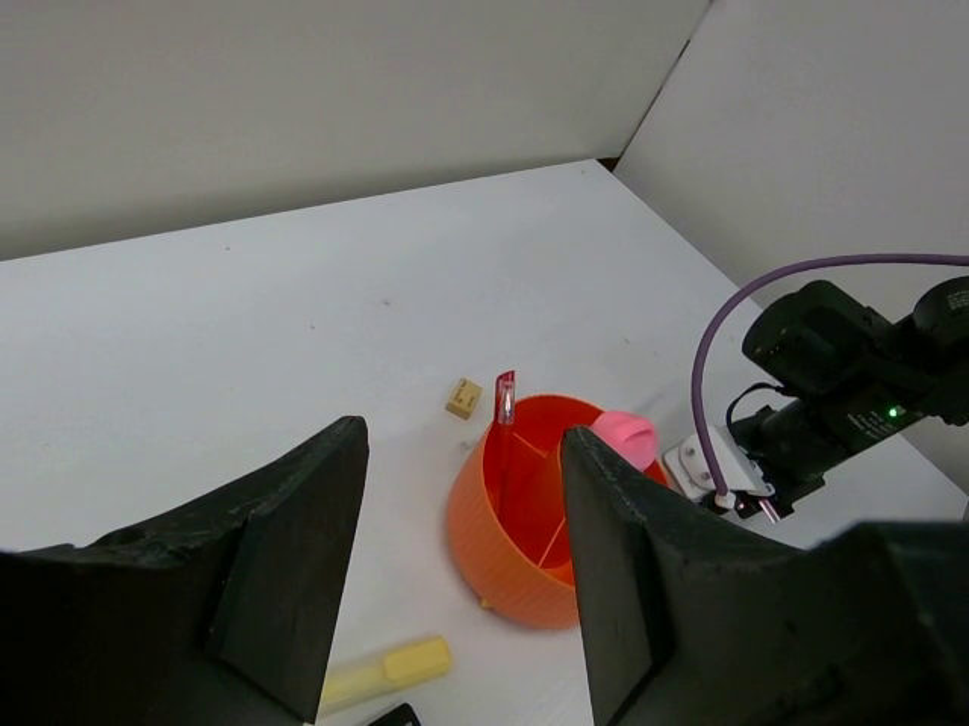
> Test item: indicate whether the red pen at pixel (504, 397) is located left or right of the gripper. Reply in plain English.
Compared with the jaws, the red pen at pixel (504, 397) is off to the right.
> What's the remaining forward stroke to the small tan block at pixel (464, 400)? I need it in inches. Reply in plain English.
Depth-wise, along the approach, the small tan block at pixel (464, 400) lies in front of the fingers by 8.9 inches.
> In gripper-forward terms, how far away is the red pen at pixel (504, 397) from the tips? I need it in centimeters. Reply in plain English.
Projected onto the approach axis, the distance from the fingertips to the red pen at pixel (504, 397) comes to 15.2 centimeters.
